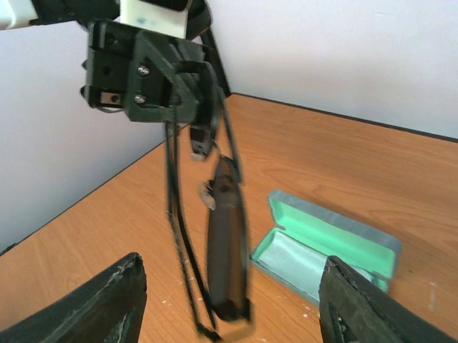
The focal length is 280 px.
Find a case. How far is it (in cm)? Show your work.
Pixel: (309, 234)
Opposite edges: (305, 298), (339, 215)
Apparent span = √((339 − 305)² + (298 − 215)²) = 90 px
True span ≈ 10.7 cm
Depth = focal length × true span ÷ apparent span = 280 × 10.7 ÷ 90 = 33.3 cm
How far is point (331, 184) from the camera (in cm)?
46.3
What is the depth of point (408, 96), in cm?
49.0
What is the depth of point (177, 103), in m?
0.175
